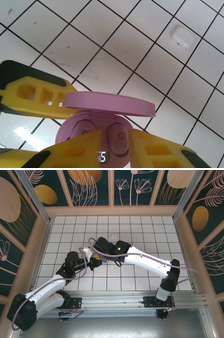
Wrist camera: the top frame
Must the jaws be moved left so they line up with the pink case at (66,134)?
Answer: yes
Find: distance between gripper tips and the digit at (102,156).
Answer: The separation between the fingertips and the digit at (102,156) measures 16 mm.
